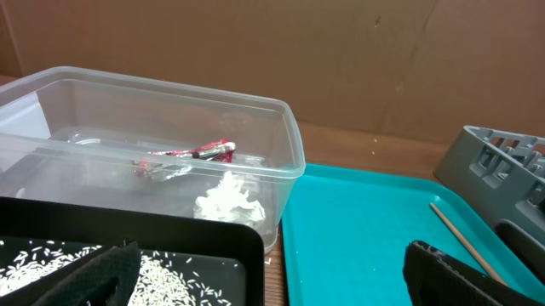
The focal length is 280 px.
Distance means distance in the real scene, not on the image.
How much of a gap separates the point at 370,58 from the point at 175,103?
1.307ft

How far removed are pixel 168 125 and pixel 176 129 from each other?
0.013 m

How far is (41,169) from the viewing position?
0.239 meters

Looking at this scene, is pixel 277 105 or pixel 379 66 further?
pixel 379 66

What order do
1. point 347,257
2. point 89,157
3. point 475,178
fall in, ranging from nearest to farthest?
point 89,157
point 347,257
point 475,178

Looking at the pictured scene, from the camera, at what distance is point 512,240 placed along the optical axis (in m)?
0.384

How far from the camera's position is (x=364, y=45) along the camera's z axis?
55.2cm

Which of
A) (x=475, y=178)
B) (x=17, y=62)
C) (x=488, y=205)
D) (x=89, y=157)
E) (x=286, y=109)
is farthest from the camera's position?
(x=17, y=62)

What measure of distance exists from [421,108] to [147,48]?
0.603 metres

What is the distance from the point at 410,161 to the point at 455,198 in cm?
13.5

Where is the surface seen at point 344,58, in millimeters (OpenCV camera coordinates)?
(145, -195, 563)

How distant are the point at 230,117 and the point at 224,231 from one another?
18.8 cm

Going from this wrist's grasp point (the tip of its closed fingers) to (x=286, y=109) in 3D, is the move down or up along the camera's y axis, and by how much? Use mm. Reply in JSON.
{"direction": "up", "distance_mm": 95}

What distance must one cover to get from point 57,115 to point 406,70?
24.41 inches

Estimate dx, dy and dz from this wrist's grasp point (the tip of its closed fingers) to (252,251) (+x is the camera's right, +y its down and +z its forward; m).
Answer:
(-0.019, 0.061, 0.173)

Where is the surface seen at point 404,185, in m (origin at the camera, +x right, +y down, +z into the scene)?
(0.220, 0.054, 0.462)

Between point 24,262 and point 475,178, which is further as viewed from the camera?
point 475,178

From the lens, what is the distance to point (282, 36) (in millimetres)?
540

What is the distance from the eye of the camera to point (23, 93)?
30.4 centimetres

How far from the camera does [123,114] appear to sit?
1.300ft

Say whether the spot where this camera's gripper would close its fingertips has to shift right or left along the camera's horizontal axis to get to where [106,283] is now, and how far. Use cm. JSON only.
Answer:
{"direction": "left", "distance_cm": 4.6}

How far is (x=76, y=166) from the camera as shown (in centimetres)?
23.9

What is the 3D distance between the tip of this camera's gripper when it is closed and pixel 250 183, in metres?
0.164

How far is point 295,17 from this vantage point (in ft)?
1.713

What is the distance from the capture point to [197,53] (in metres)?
0.553

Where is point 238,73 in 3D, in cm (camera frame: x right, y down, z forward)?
(-7.1, -16.7, 57.4)

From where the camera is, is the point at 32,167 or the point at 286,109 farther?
the point at 286,109
